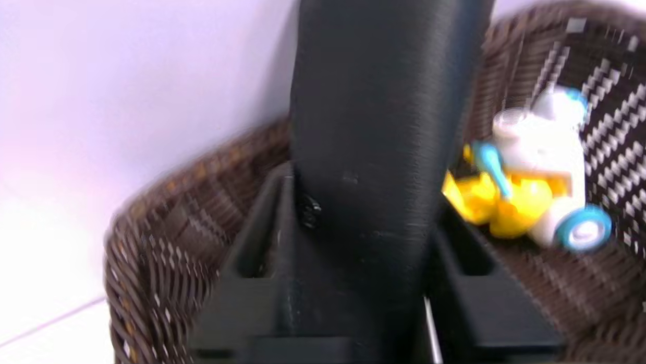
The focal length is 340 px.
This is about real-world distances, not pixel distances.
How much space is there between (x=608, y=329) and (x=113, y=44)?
281 mm

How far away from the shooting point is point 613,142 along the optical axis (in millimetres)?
200

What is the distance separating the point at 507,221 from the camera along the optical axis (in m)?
0.20

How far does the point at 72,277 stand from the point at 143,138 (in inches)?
5.11

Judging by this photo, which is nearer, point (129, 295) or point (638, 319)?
point (129, 295)

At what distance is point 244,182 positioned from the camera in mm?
189

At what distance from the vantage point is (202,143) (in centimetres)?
17.8

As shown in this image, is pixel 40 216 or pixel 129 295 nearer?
pixel 129 295

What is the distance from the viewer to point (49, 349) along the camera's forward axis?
9.83 inches

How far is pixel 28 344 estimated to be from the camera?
0.833 feet

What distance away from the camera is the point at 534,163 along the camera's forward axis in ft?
0.59

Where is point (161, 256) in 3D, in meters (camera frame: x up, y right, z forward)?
(-0.039, -0.084, 0.173)

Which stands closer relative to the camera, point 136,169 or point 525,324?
point 525,324

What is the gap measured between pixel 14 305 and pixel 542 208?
1.093ft

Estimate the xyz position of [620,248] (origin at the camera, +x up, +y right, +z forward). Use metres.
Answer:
(-0.042, 0.188, 0.214)

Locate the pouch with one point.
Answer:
(383,100)

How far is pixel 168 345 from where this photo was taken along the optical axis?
0.15 meters

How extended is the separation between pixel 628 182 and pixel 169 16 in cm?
25.7

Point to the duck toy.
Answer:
(529, 188)
